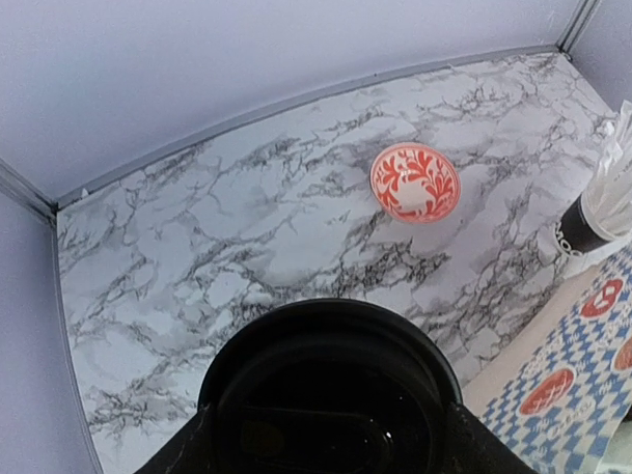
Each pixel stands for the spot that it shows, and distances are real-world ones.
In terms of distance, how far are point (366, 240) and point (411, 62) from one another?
371mm

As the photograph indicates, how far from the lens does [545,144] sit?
1.646 feet

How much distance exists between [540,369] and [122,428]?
48.4 centimetres

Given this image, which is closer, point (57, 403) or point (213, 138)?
point (57, 403)

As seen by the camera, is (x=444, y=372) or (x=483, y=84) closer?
(x=444, y=372)

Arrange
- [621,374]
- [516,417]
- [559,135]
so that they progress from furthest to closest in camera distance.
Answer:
1. [559,135]
2. [516,417]
3. [621,374]

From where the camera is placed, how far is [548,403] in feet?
0.625

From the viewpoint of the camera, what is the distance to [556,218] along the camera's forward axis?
1.470 ft

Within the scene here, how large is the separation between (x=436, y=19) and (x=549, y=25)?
34.6 cm

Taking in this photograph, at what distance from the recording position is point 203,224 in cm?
47.1

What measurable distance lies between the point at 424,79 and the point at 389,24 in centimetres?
12.2

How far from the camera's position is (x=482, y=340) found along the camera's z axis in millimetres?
390

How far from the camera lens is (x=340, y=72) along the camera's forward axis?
55.7 cm

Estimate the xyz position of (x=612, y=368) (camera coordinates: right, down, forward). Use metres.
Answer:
(0.193, 0.085, 0.159)

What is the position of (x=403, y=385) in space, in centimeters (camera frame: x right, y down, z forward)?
(2.3, 4.0, 8.6)

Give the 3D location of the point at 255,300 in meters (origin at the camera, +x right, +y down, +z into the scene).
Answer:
(-0.075, 0.078, 0.426)

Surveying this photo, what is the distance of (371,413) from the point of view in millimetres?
87

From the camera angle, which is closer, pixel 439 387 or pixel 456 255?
pixel 439 387

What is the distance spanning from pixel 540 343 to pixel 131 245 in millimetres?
533

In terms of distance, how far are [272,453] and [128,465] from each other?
420mm

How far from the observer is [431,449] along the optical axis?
0.080 metres

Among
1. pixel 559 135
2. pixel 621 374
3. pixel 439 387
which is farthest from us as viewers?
pixel 559 135

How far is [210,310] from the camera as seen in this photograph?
424 mm
